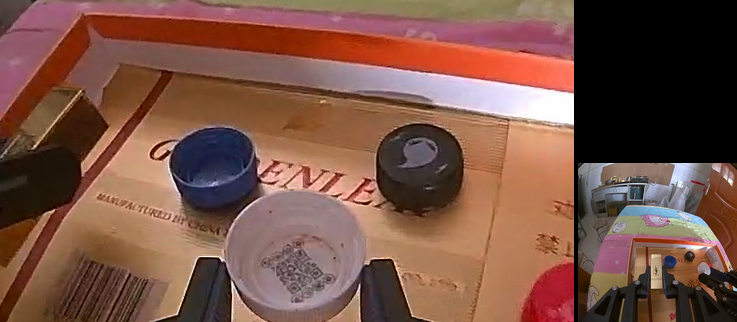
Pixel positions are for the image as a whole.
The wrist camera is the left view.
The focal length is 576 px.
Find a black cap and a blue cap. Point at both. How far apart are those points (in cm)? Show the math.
Black cap: at (419, 168), depth: about 18.3 cm
Blue cap: at (212, 168), depth: about 20.2 cm
Gap in the image plane: about 7.0 cm
Depth gap = 20.2 - 18.3 = 1.9 cm
Total distance = sqrt(gap in the image plane^2 + depth gap^2) = sqrt(7.0^2 + 1.9^2) = 7.3 cm
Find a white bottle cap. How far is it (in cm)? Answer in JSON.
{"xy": [295, 254], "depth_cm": 12.5}
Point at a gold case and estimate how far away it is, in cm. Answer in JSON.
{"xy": [63, 116], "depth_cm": 16.9}
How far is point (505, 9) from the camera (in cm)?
24.6
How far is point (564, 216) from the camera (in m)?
0.17
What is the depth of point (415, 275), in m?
0.17
